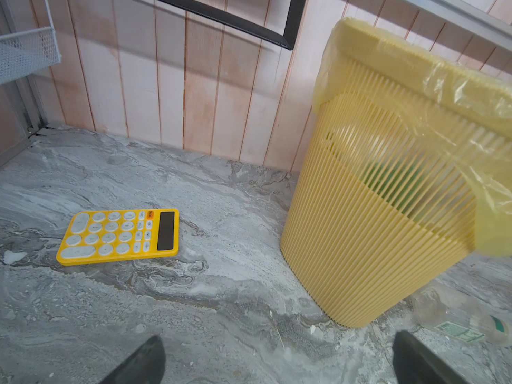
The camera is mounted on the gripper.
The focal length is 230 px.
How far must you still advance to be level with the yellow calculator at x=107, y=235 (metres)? 0.207 m along the approach axis.
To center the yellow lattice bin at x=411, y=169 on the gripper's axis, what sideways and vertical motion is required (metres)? Move 0.107 m right and 0.032 m up.
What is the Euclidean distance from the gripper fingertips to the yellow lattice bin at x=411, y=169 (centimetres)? The yellow lattice bin at x=411, y=169 is 16.5 cm away.
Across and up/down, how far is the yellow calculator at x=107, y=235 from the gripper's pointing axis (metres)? Move the gripper 0.235 m left and 0.081 m down.
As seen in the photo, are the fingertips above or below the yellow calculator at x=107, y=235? The fingertips appear below the yellow calculator at x=107, y=235 in the photo.
